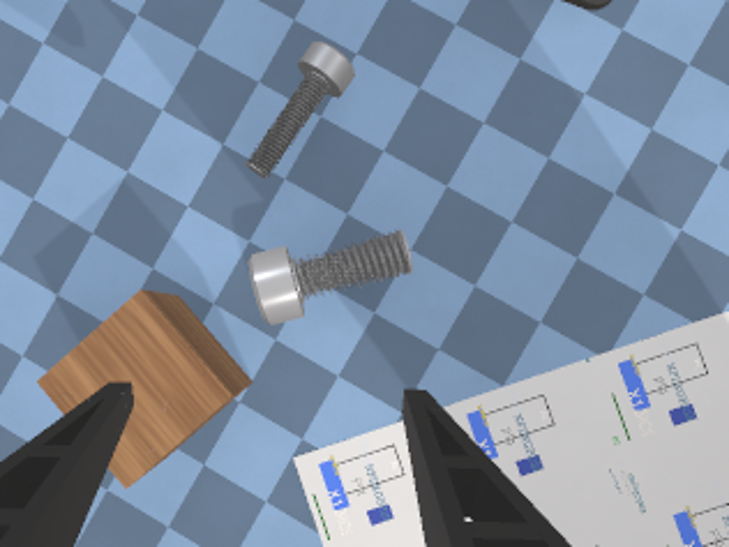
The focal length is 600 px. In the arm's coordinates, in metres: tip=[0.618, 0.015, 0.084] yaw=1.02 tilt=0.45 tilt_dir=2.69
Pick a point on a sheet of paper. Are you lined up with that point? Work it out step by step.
Sheet of paper: pixel (711, 529)
Spot straight below the gripper: (303, 360)
Offset right in the image ≈ 0.176 m
Offset up in the image ≈ -0.068 m
Image right, in the arm's axes = (cos(yaw), sin(yaw)) = (cos(1.02), sin(1.02)) = (0.523, 0.852)
Image up, in the arm's axes = (-sin(yaw), cos(yaw)) = (-0.852, 0.523)
Move = offset right * image right + offset up * image up = 0.176 * (0.523, 0.852) + (-0.068) * (-0.852, 0.523) = (0.150, 0.114) m
Goal = tip + move = (0.618, 0.015) + (0.150, 0.114) = (0.768, 0.129) m
Distance to move = sqrt(0.150^2 + 0.114^2) = 0.188 m
Lined up (within 0.02 m)? 0.188 >= 0.02, so no
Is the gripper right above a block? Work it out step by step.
Block: pixel (155, 375)
Spot straight below the gripper: (303, 360)
Offset right in the image ≈ -0.051 m
Offset up in the image ≈ -0.003 m
Image right, in the arm's axes = (cos(yaw), sin(yaw)) = (cos(1.02), sin(1.02)) = (0.523, 0.852)
Image up, in the arm's axes = (-sin(yaw), cos(yaw)) = (-0.852, 0.523)
Move = offset right * image right + offset up * image up = -0.051 * (0.523, 0.852) + (-0.003) * (-0.852, 0.523) = (-0.024, -0.045) m
Goal = tip + move = (0.618, 0.015) + (-0.024, -0.045) = (0.594, -0.030) m
Distance to move = sqrt((-0.024)^2 + (-0.045)^2) = 0.051 m
Lined up (within 0.02 m)? 0.051 >= 0.02, so no
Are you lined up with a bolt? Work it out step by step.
Bolt: pixel (298, 278)
Spot straight below the gripper: (303, 360)
Offset right in the image ≈ -0.001 m
Offset up in the image ≈ 0.036 m
Image right, in the arm's axes = (cos(yaw), sin(yaw)) = (cos(1.02), sin(1.02)) = (0.523, 0.852)
Image up, in the arm's axes = (-sin(yaw), cos(yaw)) = (-0.852, 0.523)
Move = offset right * image right + offset up * image up = -0.001 * (0.523, 0.852) + 0.036 * (-0.852, 0.523) = (-0.031, 0.018) m
Goal = tip + move = (0.618, 0.015) + (-0.031, 0.018) = (0.587, 0.033) m
Distance to move = sqrt((-0.031)^2 + 0.018^2) = 0.036 m
Lined up (within 0.02 m)? 0.036 >= 0.02, so no
